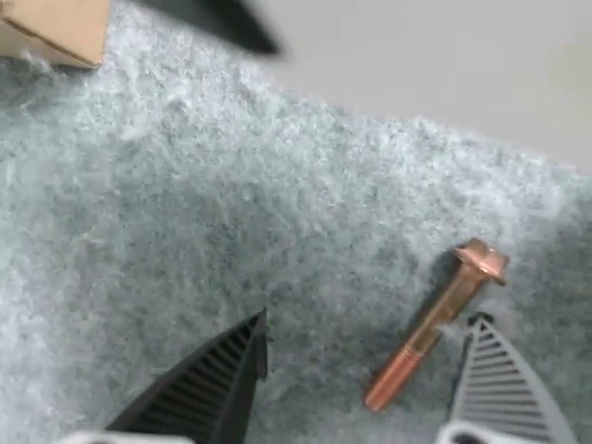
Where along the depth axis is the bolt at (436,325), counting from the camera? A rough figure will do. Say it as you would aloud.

Thirteen centimetres

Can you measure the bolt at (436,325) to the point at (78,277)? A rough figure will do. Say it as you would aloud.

Thirteen centimetres

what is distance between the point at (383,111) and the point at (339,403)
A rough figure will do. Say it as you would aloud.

Ten centimetres

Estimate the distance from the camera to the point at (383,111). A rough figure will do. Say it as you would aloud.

Twelve centimetres

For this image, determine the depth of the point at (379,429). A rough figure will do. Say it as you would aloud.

Sixteen centimetres

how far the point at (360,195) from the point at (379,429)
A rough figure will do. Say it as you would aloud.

Nine centimetres

